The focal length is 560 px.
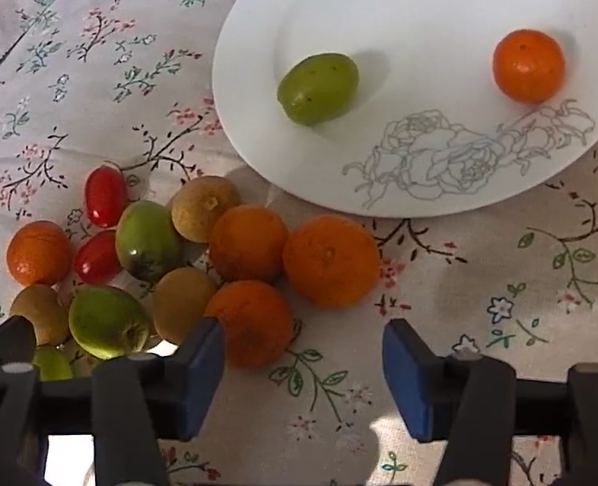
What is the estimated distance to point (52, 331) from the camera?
22.3 cm

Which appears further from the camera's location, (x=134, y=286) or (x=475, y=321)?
(x=134, y=286)

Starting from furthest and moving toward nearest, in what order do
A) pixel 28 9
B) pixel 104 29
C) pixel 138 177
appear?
pixel 28 9 → pixel 104 29 → pixel 138 177

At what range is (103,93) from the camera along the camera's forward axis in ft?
1.011

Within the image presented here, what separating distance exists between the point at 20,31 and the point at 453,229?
37.0cm

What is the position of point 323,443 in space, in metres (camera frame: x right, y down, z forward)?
(0.008, 0.069, 0.186)

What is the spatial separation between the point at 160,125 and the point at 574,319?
20.9 cm

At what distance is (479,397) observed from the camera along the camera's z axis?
0.082 meters

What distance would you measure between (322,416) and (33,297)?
132 millimetres

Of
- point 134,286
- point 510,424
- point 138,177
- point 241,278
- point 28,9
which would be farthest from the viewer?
point 28,9

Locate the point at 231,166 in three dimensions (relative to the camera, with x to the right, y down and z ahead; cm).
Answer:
(-3.0, -3.4, 24.9)

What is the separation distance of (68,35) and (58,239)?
19.0 centimetres

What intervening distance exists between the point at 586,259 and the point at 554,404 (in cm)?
11.7

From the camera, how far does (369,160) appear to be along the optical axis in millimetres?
223

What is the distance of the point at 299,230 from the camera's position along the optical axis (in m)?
0.198

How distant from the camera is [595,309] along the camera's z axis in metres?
0.178

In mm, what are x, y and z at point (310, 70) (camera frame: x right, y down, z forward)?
(5, -71, 227)

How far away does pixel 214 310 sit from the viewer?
189 mm

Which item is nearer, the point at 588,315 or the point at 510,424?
the point at 510,424

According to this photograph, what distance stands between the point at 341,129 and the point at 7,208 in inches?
7.48

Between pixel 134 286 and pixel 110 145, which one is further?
pixel 110 145

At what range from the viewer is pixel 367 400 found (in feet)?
0.620

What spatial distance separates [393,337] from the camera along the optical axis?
123mm
